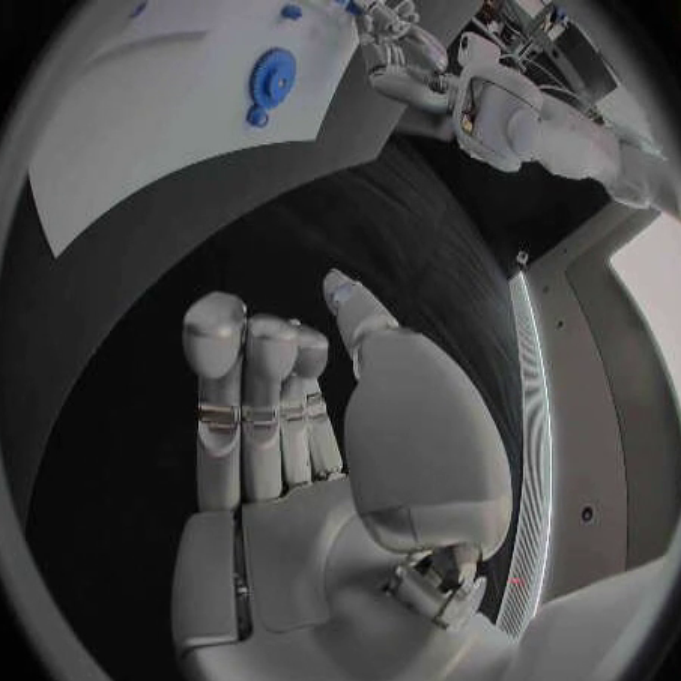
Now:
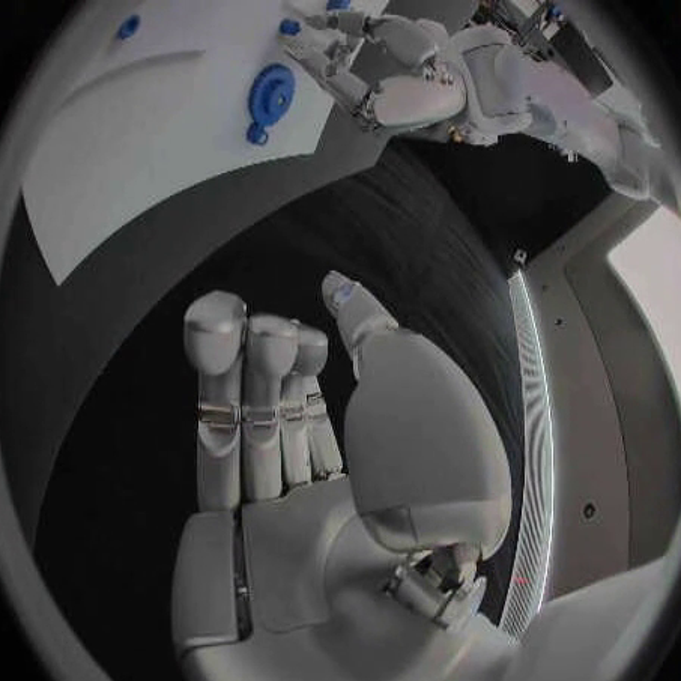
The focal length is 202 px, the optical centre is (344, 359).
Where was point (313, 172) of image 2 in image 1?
[314, 160]
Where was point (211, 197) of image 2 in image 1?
[210, 178]
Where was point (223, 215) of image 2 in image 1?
[222, 198]
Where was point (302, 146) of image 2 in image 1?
[304, 132]
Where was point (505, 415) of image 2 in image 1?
[505, 416]
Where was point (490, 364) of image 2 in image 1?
[490, 363]
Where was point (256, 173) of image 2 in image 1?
[256, 157]
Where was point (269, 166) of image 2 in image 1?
[270, 150]
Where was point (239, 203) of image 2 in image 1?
[239, 187]
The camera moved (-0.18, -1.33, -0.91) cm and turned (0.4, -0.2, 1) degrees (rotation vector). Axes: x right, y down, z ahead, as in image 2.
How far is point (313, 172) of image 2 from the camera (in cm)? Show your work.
Same point in image 1: (314, 160)
Lens distortion: small
With the camera's turn undone = (314, 160) rotated by (-0.4, 0.2, -1) degrees = (311, 163)
Disparity in y = 163 - 172 = -9 px, too small to triangulate
Estimated depth ≈ 36.7 cm
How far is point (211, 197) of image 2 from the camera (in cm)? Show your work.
Same point in image 1: (210, 178)
Lens distortion: too large to triangulate
Estimated depth ≈ 18.9 cm
